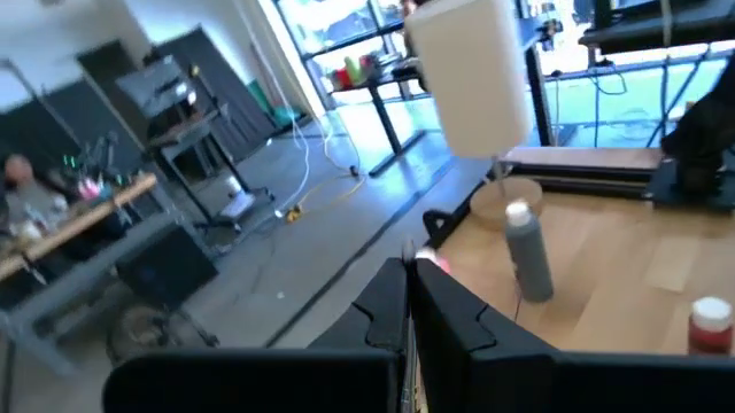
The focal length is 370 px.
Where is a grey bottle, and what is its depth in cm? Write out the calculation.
Location: (528, 258)
Edge pixels: (510, 254), (545, 247)
Size in pixels = sqrt((545 - 510)^2 + (254 - 247)^2) = 36 px
Real size: about 4.7 cm
Distance = focal length * real size / size in pixels = 370 * 4.7 / 36 = 48.3 cm
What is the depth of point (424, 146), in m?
3.237
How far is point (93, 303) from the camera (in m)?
2.675
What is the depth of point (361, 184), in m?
3.114
